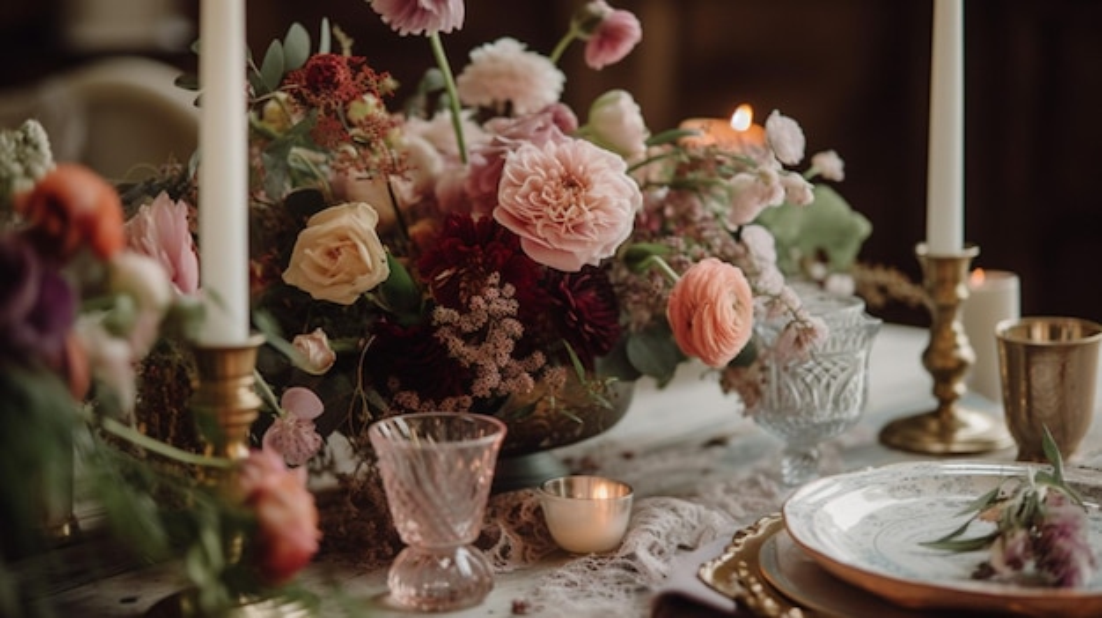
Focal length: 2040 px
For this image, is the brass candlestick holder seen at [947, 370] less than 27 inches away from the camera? no
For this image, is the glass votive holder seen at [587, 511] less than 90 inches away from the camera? yes
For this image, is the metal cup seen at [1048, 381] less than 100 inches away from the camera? yes
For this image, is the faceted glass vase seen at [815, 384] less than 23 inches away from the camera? no
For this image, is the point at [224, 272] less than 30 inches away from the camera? no
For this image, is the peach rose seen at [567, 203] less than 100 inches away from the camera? yes
